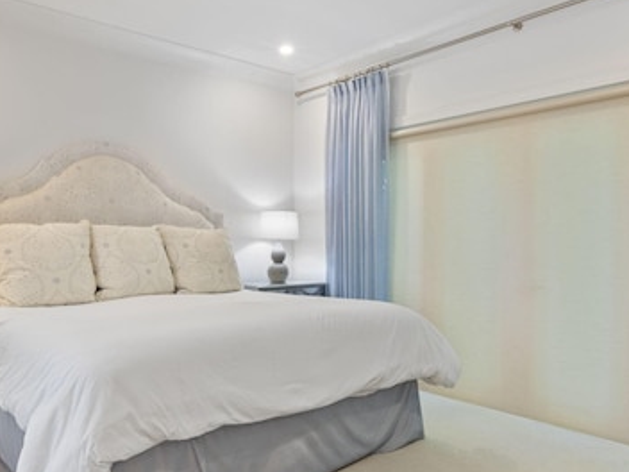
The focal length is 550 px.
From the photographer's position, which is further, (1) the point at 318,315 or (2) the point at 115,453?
(1) the point at 318,315

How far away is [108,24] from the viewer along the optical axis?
143 inches

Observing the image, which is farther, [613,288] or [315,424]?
[613,288]

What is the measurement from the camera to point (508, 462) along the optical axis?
2.71m

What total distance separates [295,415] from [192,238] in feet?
5.73

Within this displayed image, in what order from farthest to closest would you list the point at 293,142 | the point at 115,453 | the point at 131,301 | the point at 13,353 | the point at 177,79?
the point at 293,142
the point at 177,79
the point at 131,301
the point at 13,353
the point at 115,453

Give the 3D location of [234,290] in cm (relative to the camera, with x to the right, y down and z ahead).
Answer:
(-54, 37, 370)

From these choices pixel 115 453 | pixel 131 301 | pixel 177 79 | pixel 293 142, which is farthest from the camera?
pixel 293 142

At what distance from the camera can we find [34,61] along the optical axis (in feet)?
11.6

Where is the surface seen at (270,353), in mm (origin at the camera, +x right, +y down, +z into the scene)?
(-181, 472, 2217)

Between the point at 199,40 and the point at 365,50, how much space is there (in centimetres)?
125

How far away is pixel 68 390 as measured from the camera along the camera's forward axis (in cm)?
174

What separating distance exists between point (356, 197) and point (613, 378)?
2.08 m

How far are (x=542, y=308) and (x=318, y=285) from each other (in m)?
1.72

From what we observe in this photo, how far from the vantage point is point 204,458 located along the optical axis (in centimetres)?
203

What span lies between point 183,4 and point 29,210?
5.26 ft

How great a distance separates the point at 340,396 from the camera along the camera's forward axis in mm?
2410

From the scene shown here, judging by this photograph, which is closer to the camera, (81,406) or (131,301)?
(81,406)

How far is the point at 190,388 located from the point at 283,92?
143 inches

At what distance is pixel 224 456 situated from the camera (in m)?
2.10

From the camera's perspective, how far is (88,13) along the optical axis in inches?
137

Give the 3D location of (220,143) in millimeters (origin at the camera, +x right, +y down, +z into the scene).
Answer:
(-788, -762, 4569)

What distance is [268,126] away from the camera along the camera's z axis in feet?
16.1
